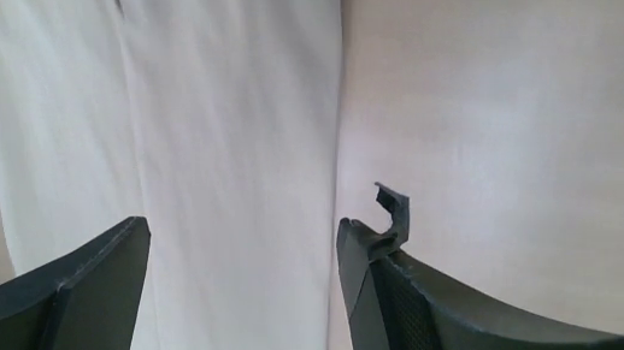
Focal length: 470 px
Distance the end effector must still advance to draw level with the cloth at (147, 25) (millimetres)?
129
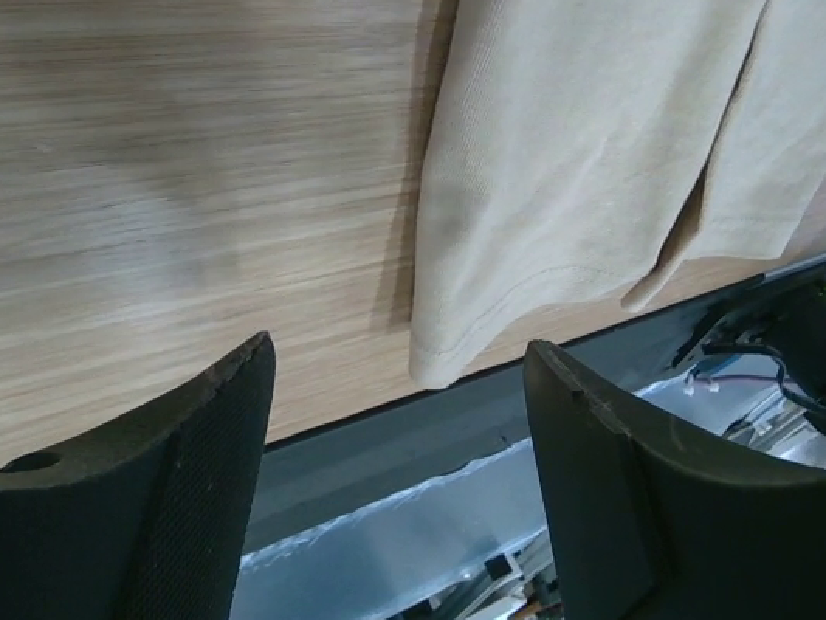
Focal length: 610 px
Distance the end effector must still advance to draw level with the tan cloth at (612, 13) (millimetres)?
65
